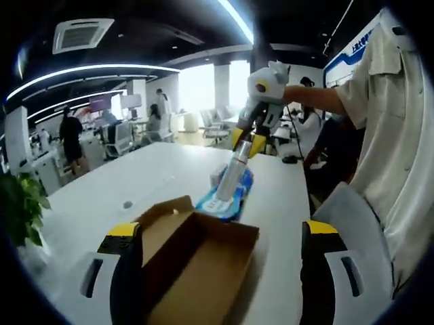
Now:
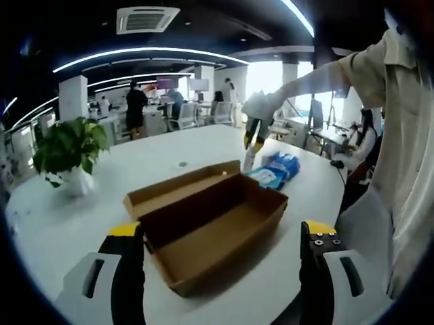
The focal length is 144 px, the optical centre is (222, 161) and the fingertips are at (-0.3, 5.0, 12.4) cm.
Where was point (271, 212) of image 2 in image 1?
[247, 253]
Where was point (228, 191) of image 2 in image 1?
[186, 234]
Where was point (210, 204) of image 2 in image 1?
[174, 257]
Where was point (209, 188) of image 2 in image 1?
[166, 243]
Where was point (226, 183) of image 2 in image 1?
[183, 228]
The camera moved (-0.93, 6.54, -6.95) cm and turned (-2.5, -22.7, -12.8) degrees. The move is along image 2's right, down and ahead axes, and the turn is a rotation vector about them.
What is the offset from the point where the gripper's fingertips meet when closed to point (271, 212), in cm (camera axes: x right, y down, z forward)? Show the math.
Same point in image 1: (247, 253)
Lens distortion: too large to triangulate
Depth ≈ 33.5 cm
Right of the camera ≈ 12.6 cm
Down from the camera ≈ 13.1 cm
From the fingertips = (right, down, depth) − fingertips = (12.6, 13.1, 33.5) − (-0.3, 5.0, 12.4) = (12.9, 8.1, 21.1) cm
Is that point where the fingertips would close? no
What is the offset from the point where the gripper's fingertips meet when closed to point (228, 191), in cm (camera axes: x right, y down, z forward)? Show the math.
Same point in image 1: (186, 234)
Lens distortion: too large to triangulate
Depth ≈ 37.5 cm
Right of the camera ≈ 1.5 cm
Down from the camera ≈ 8.0 cm
From the fingertips = (right, down, depth) − fingertips = (1.5, 8.0, 37.5) − (-0.3, 5.0, 12.4) = (1.8, 3.0, 25.1) cm
Is that point where the fingertips would close? no
